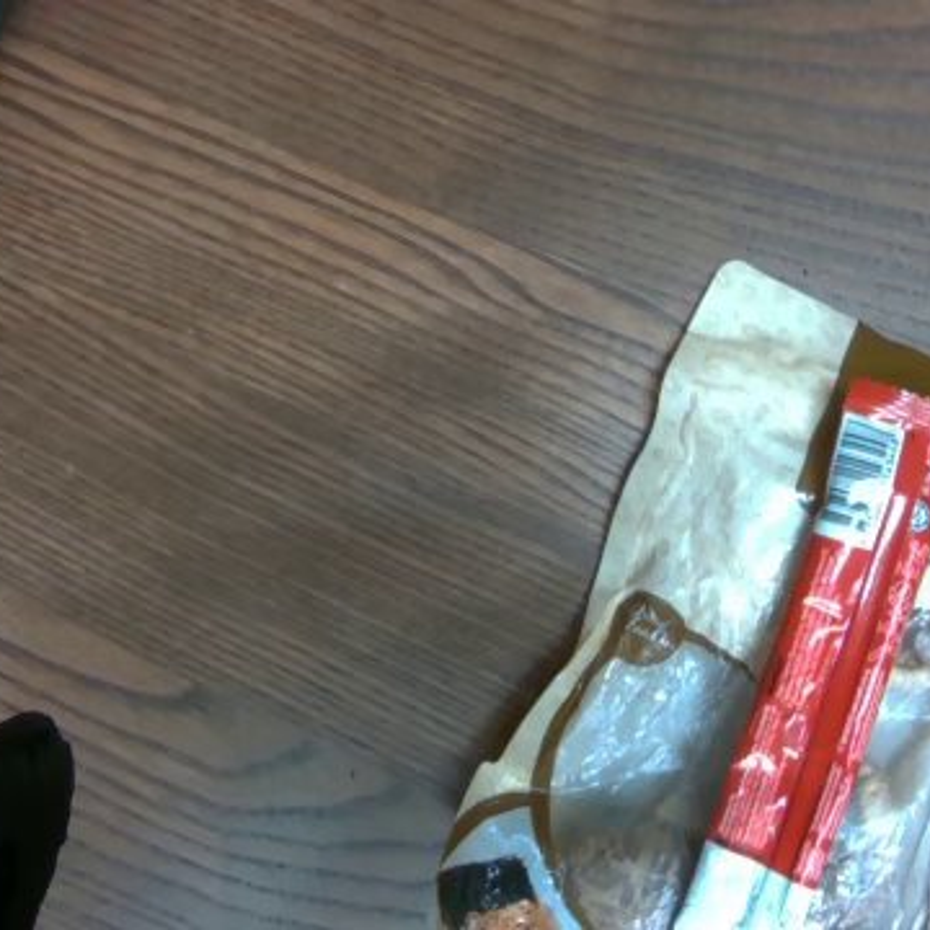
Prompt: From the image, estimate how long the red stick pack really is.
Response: Around 12.5 centimeters long.

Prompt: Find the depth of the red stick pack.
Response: Estimated at 21.4 centimeters.

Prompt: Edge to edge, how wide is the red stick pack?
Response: 2.8 centimeters wide.

